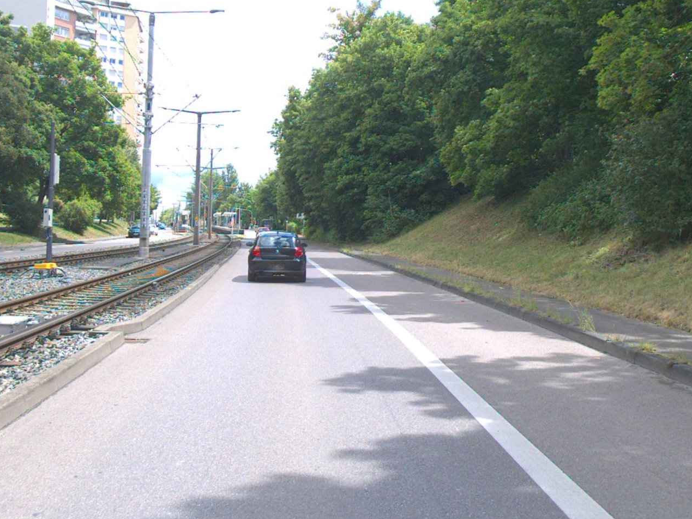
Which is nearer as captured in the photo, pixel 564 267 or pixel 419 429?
pixel 419 429

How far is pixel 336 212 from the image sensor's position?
7633 cm

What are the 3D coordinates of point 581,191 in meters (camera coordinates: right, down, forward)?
(6.86, -1.91, 25.91)

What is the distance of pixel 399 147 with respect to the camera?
199 feet

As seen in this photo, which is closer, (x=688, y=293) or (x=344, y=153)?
(x=688, y=293)

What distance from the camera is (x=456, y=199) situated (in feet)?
194

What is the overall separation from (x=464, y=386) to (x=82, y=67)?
64176 millimetres

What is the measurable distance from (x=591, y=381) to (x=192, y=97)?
32938 mm

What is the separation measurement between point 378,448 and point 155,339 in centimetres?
630

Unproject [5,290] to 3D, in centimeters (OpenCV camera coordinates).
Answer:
(-752, 66, 1928)

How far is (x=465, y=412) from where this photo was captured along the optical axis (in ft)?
25.3

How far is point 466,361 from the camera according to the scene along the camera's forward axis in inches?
415

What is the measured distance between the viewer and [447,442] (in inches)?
257

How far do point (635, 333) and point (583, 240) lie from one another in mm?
12370

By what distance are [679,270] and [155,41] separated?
29.2 m

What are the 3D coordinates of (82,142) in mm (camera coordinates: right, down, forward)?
(-21144, -8949, 69765)

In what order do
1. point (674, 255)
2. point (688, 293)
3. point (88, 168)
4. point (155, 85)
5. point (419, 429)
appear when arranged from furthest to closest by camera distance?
1. point (88, 168)
2. point (155, 85)
3. point (674, 255)
4. point (688, 293)
5. point (419, 429)

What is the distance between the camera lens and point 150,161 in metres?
39.4

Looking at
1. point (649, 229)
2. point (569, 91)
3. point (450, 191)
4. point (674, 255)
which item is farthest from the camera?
point (450, 191)

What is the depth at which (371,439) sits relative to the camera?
6.73 m

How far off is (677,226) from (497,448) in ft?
46.1

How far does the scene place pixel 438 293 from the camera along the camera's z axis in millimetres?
21507

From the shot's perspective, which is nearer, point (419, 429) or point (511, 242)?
point (419, 429)
